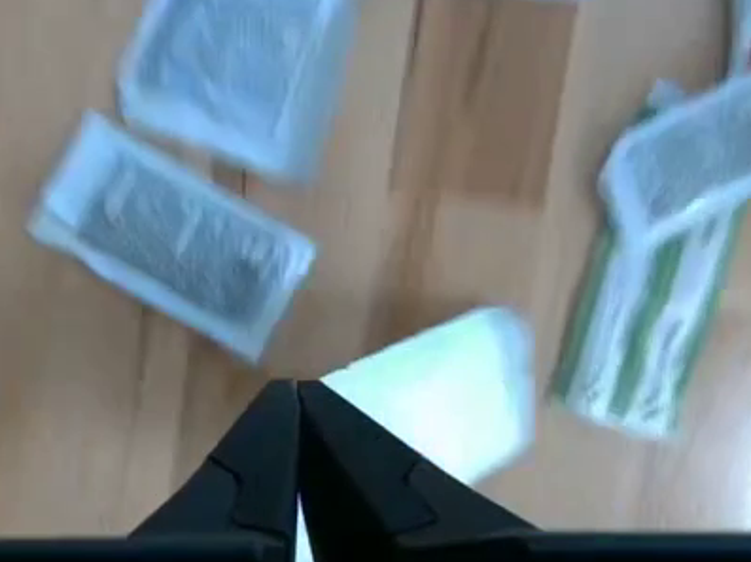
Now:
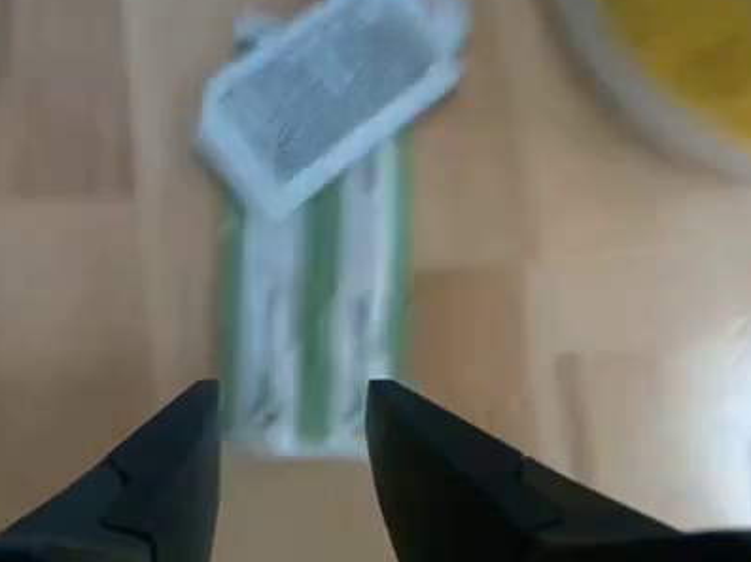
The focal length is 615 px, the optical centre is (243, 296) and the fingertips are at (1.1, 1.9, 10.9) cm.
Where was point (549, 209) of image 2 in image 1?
out of view
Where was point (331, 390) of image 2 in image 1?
[638, 385]
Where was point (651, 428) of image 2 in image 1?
out of view
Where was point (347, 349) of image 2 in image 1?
[654, 358]
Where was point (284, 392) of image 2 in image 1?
[607, 379]
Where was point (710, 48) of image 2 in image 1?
out of view
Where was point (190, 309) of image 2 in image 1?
[558, 304]
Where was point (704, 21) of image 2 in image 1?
out of view
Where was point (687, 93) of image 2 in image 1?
out of view
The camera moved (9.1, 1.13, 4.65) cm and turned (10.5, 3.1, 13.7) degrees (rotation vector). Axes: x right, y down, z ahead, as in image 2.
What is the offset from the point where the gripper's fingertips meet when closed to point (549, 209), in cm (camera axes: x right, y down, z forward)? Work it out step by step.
Match in image 1: out of view, so can't triangulate
Estimated depth ≈ 14.6 cm
Right of the camera = (x - centre x) * depth / focal length = (549 - 243) * 14.6 / 615 = 7.3 cm
Down from the camera = (y - centre y) * depth / focal length = (209 - 296) * 14.6 / 615 = -2.1 cm
Offset = (right, down, depth) - fingertips = (7.3, -2.1, 14.6) - (1.1, 1.9, 10.9) = (6.2, -4.0, 3.7) cm
Between the fingers? no
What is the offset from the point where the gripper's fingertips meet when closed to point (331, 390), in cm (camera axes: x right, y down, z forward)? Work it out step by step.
Match in image 1: (638, 385)
Lens distortion: small
Without the rotation = (638, 385) rotated by (-10.5, -3.1, -13.7) degrees = (626, 404)
Parallax in x = 626 - 331 = 295 px
Pixels from centre = 626 - 243 = 383 px
Depth = (focal length * move right - pixels from centre * move ahead) / parallax = (615 * 9.1 - 383 * 4.65) / 295 = (5596.5 - 1780.95) / 295 = 3815.55 / 295 = 12.9 cm
Right of the camera = (x - centre x) * depth / focal length = (331 - 243) * 12.9 / 615 = 1.8 cm
Down from the camera = (y - centre y) * depth / focal length = (390 - 296) * 12.9 / 615 = 2.0 cm
Offset = (right, down, depth) - fingertips = (1.8, 2.0, 12.9) - (1.1, 1.9, 10.9) = (0.7, 0.1, 2.0) cm
Between the fingers? no
